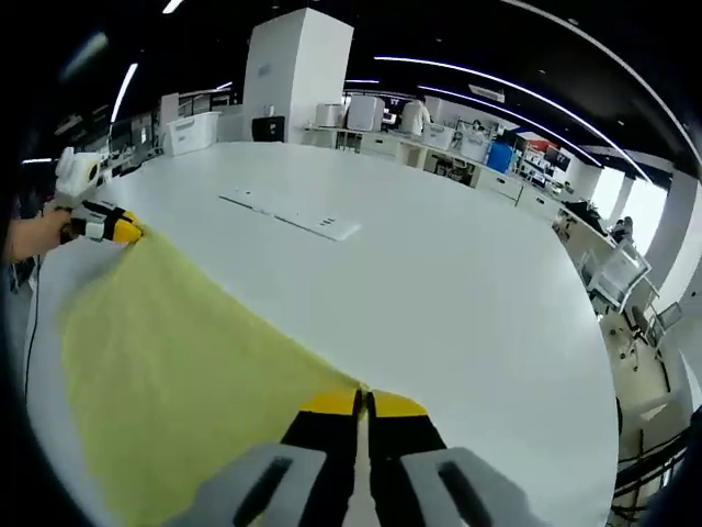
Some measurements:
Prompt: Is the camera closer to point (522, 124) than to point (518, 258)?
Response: no

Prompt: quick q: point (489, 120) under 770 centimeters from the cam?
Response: yes

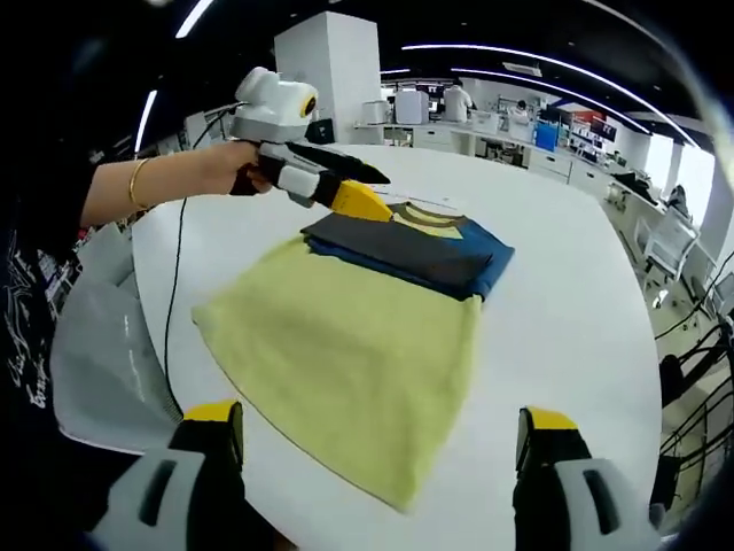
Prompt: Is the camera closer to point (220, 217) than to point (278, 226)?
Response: no

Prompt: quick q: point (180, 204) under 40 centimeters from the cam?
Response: no

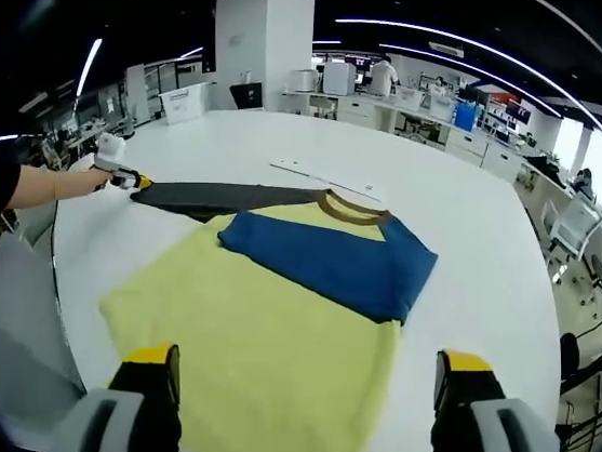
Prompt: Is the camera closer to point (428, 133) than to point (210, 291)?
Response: no

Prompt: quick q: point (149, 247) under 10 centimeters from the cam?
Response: no

